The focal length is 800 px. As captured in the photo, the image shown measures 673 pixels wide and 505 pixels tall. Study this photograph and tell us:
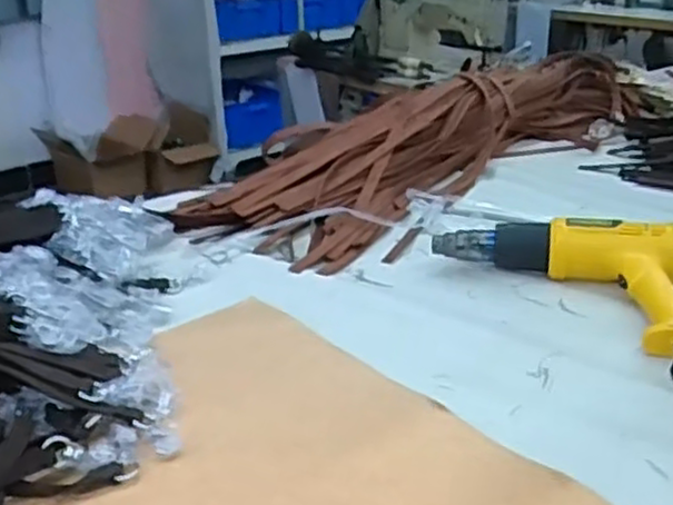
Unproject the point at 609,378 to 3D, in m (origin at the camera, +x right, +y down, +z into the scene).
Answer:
(0.244, 0.113, 0.704)

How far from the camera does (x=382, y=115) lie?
3.977ft

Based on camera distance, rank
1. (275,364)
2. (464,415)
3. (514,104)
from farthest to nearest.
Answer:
(514,104) > (275,364) > (464,415)

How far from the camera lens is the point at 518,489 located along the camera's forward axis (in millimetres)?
582

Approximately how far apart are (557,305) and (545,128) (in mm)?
639

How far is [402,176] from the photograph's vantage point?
1.140 meters

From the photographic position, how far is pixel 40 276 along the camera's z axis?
30.94 inches

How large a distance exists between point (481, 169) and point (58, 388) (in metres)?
0.749

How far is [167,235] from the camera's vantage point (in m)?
1.004

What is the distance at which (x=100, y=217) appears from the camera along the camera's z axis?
0.937 meters

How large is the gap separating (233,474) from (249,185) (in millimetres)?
558

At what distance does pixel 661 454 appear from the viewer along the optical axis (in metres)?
0.601

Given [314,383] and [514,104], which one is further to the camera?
[514,104]

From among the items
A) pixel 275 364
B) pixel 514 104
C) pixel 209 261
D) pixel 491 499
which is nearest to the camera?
pixel 491 499

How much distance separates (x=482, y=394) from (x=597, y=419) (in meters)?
0.099

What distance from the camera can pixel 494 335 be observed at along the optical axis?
78.1 cm

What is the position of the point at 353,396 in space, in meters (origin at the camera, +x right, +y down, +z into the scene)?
(0.015, 0.127, 0.703)

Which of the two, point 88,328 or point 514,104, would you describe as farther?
point 514,104

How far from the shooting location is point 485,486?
23.10 inches

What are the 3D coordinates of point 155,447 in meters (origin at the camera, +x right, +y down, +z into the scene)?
(-0.145, 0.156, 0.644)

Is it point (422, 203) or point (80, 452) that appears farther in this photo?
point (422, 203)

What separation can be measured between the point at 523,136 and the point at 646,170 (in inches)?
9.69

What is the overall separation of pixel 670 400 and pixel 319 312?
35.2 centimetres
